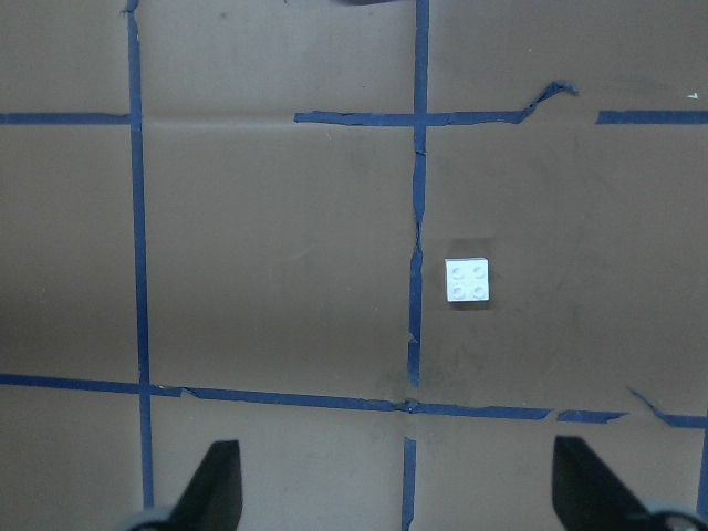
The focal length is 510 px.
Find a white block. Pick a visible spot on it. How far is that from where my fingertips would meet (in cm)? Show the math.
Where the fingertips would meet: at (394, 450), depth ≈ 16.0 cm
White block: at (466, 273), depth ≈ 40.0 cm
Forward = object depth - fingertip depth = 40.0 - 16.0 = 24.0 cm
Right of the fingertips ≈ 7.4 cm
Down from the fingertips ≈ -5.1 cm
Straight-line distance = sqrt(forward^2 + right^2 + down^2) = sqrt(24.0^2 + 7.4^2 + (-5.1)^2) = 25.6 cm
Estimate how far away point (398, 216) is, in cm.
41.9
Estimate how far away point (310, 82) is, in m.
0.42
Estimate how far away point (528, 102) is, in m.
0.40
